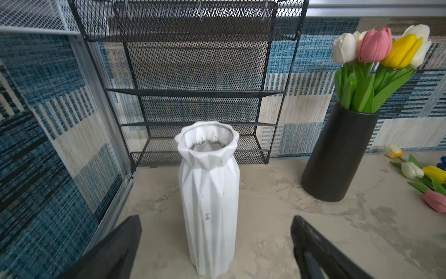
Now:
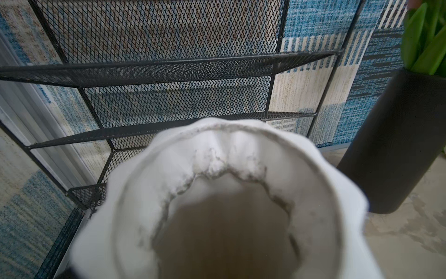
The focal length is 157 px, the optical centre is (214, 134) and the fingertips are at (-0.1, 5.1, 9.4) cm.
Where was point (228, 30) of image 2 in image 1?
[232, 66]
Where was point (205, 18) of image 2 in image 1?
[218, 59]
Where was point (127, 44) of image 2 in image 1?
[168, 72]
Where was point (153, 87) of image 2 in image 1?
[181, 99]
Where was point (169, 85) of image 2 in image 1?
[191, 98]
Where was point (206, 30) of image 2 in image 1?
[218, 66]
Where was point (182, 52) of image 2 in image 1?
[202, 78]
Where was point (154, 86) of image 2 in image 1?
[182, 98]
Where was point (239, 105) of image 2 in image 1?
[238, 116]
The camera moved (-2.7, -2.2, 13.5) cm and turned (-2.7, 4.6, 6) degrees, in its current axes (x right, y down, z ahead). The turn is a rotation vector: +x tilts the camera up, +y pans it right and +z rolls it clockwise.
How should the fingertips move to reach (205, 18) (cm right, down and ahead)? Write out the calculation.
Same point in image 1: (218, 59)
Lens distortion: small
With the camera's turn undone = (218, 59) rotated by (2.7, -4.6, -6) degrees = (197, 50)
Disparity in y = 50 - 18 = 32 px
Pixels from centre = 50 - 134 = -84 px
Depth = (focal length * move down - pixels from centre * move ahead) / disparity = (157 * (-2.2) - (-84) * 13.5) / 32 = (-345.4 - (-1134)) / 32 = 788.6 / 32 = 24.6 cm
Right of the camera ~ -1.4 cm
Down from the camera ~ -17.1 cm
Offset = (right, down, depth) - fingertips = (-1.4, -17.1, 24.6) - (-0.1, 5.1, 9.4) = (-1.3, -22.2, 15.2) cm
Would the fingertips close on that exact spot? no
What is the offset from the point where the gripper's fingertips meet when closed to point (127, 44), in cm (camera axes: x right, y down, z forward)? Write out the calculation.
Same point in image 1: (168, 72)
Lens distortion: small
With the camera's turn undone = (168, 72) rotated by (2.7, -4.6, -6) degrees = (146, 67)
Disparity in y = 67 - 44 = 23 px
Pixels from centre = 67 - 134 = -67 px
Depth = (focal length * move down - pixels from centre * move ahead) / disparity = (157 * (-2.2) - (-67) * 13.5) / 23 = (-345.4 - (-904.5)) / 23 = 559.1 / 23 = 24.3 cm
Right of the camera ~ -13.5 cm
Down from the camera ~ -13.0 cm
Offset = (right, down, depth) - fingertips = (-13.5, -13.0, 24.3) - (-0.1, 5.1, 9.4) = (-13.4, -18.1, 14.9) cm
Would the fingertips close on that exact spot? no
